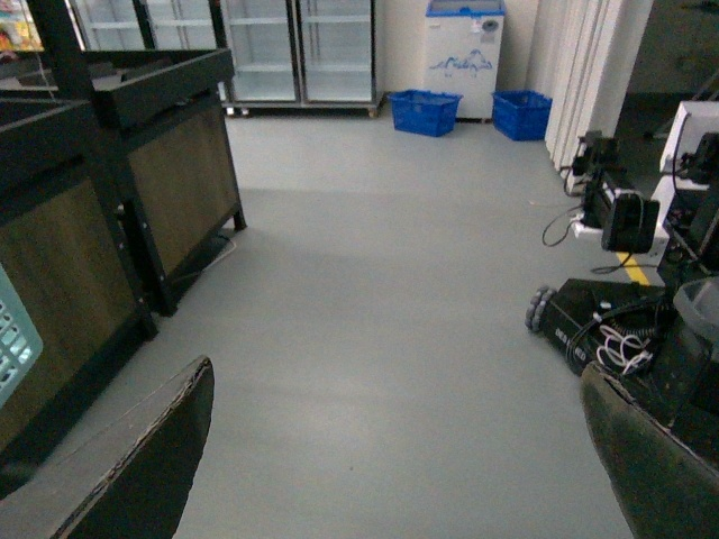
From where this photo was taken, how far away is the spot at column 187, row 472, in cm?

8.7

What depth would a depth sensor at the camera report for the spot at column 539, row 314, in cm?

124.7

Of the spot at column 160, row 447 and the spot at column 143, row 254, which sits deeper in the scene?

spot at column 143, row 254

How much distance separates the camera from the spot at column 601, row 427, in cm?

9.1

Let me check the distance from the spot at column 143, row 254 to the spot at column 187, row 472. Give it in cm.

130.6

